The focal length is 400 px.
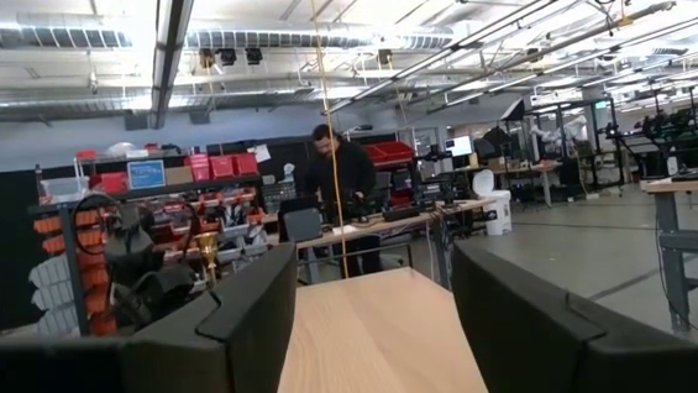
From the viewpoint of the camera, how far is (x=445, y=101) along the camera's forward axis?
5.189 metres

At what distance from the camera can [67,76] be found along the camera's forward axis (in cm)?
393.5

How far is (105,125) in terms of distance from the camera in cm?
430.2

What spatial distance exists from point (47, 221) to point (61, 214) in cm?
8.4

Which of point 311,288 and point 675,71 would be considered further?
point 675,71

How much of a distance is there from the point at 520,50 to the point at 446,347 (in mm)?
5630

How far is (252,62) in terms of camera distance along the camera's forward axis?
4.652 metres

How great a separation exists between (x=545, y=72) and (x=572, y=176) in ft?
4.564

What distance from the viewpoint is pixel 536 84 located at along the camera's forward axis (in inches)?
205.91

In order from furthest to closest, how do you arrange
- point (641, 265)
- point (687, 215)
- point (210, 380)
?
1. point (641, 265)
2. point (687, 215)
3. point (210, 380)

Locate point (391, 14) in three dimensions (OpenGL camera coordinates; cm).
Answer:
(44.4, 194.5, -423.8)

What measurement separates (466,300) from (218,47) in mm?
4214

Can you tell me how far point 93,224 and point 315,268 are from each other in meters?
1.383

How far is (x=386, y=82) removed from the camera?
507.4cm

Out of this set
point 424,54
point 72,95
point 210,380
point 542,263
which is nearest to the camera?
point 210,380

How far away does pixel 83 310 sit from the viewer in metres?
2.177

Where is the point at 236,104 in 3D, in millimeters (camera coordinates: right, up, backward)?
(-1380, 1126, -4816)

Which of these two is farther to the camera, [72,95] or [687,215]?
[72,95]

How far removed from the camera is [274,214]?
7.945ft

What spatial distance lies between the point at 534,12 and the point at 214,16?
351.7 cm

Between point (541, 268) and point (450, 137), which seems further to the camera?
point (450, 137)

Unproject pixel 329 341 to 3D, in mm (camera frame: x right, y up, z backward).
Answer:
(-18, -129, -358)

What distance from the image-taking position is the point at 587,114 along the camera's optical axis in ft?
17.240
